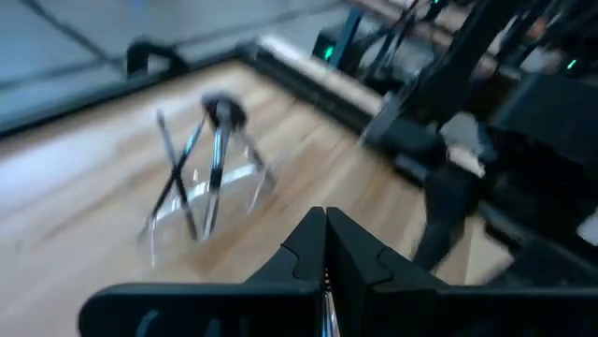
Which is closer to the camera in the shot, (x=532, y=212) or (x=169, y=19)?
(x=532, y=212)

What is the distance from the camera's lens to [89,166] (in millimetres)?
351

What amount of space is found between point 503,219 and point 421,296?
0.174 metres

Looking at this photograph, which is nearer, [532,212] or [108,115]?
[532,212]

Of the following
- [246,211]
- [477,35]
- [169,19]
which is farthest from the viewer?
[169,19]

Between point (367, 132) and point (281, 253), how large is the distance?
49.9cm

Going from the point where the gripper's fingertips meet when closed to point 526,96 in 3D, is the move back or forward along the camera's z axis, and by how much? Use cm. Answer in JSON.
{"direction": "forward", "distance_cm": 3.4}

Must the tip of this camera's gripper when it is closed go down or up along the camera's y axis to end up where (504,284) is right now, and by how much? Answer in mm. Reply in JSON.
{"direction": "down", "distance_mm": 40}

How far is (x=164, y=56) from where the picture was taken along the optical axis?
495mm

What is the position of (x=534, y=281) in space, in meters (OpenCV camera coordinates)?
(0.115, 0.054, 0.147)

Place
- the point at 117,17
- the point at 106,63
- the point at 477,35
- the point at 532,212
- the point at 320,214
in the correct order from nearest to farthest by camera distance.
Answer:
the point at 320,214 → the point at 532,212 → the point at 477,35 → the point at 106,63 → the point at 117,17

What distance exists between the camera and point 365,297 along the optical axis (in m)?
0.063

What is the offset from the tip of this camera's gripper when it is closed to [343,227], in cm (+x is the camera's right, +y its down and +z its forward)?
(0.2, -0.3, -2.2)

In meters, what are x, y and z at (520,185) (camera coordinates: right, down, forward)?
(0.126, 0.008, 0.171)

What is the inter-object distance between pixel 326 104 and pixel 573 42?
16.02 inches

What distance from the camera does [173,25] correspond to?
2328mm

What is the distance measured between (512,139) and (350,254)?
0.139m

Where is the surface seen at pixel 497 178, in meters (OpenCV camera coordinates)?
(0.118, 0.004, 0.181)

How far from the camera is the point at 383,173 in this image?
51.4 cm

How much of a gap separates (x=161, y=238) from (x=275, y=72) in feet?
1.320

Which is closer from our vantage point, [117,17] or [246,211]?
[246,211]

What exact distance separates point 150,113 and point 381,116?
1.331 ft

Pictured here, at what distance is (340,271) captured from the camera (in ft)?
0.264

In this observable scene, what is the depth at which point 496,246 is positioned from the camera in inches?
18.74

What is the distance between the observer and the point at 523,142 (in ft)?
0.519

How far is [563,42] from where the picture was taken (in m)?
0.209

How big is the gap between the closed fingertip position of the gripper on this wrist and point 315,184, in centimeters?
33.8
